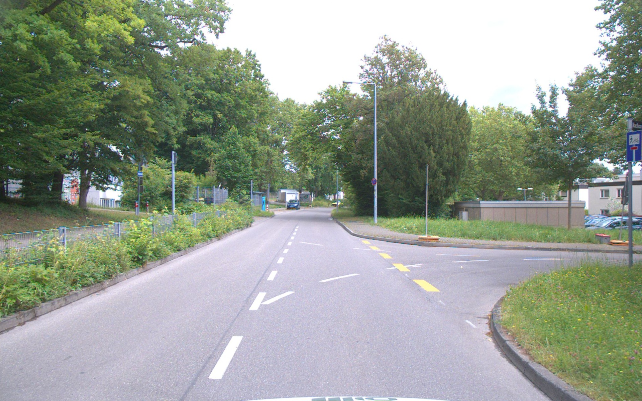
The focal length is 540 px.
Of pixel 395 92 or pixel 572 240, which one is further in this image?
pixel 395 92

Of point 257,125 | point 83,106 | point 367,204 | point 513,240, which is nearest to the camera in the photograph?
point 83,106

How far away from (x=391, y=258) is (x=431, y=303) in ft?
24.0

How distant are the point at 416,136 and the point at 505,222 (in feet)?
30.4

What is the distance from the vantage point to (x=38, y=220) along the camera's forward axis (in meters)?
22.6

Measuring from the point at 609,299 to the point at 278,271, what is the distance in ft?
22.4

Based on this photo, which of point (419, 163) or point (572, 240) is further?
point (419, 163)

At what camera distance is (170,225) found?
15.7 m

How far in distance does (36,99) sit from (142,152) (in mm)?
11154

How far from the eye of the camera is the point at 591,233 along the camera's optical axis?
2475 centimetres

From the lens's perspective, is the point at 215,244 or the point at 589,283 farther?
the point at 215,244

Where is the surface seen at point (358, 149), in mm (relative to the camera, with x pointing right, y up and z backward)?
(2944, 4227, -49812)

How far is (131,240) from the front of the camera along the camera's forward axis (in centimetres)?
1160

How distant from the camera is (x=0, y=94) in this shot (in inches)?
646

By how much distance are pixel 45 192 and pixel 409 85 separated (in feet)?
82.3

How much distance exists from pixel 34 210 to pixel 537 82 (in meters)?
23.8

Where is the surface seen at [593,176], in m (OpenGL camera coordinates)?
(13.41, 1.00, -27.13)

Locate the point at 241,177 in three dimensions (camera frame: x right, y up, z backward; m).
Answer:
(-8.90, 1.93, -56.67)

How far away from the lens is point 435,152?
34909 mm

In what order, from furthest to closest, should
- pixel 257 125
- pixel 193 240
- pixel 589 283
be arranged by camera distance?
1. pixel 257 125
2. pixel 193 240
3. pixel 589 283

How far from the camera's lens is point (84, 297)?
8392 mm

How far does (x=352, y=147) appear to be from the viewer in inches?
1926

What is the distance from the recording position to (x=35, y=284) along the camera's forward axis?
7339 mm
